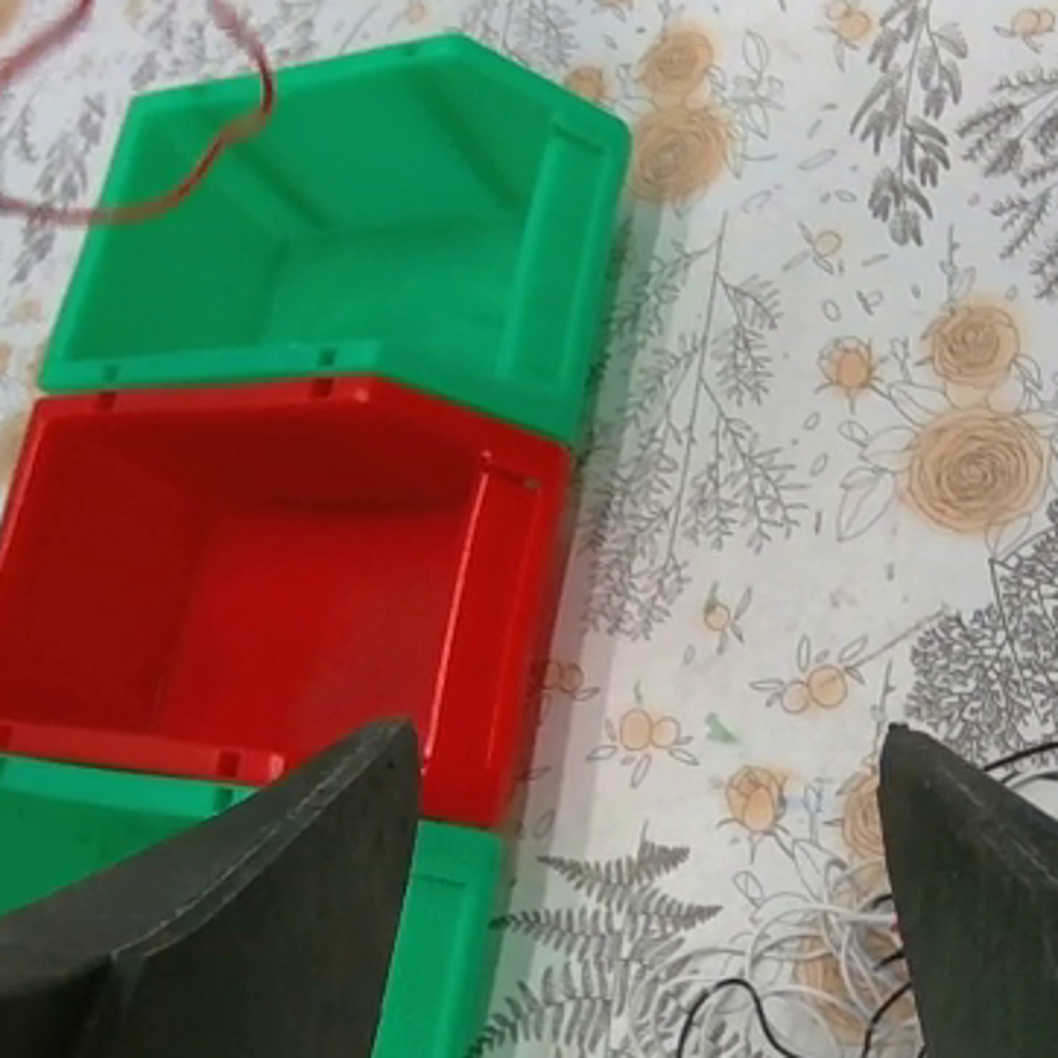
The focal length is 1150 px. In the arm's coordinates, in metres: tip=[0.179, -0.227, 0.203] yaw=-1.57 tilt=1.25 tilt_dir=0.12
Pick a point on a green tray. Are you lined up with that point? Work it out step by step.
Green tray: at (410, 226)
Going straight down, the gripper lands at: (899, 902)
Gap right in the picture ≈ -0.172 m
Gap up in the picture ≈ 0.265 m
Picture right, in the arm's axes = (cos(yaw), sin(yaw)) = (cos(-1.57), sin(-1.57)) = (0.001, -1.000)
Picture up, in the arm's axes = (-sin(yaw), cos(yaw)) = (1.000, 0.001)
Move = gap right × picture right + gap up × picture up = -0.172 × (0.001, -1.000) + 0.265 × (1.000, 0.001) = (0.265, 0.172) m
Goal = tip + move = (0.179, -0.227) + (0.265, 0.172) = (0.444, -0.055) m
Length of the move = √(0.265² + 0.172²) = 0.316 m
Lined up (within 0.02 m)? 0.316 ≥ 0.02, so no
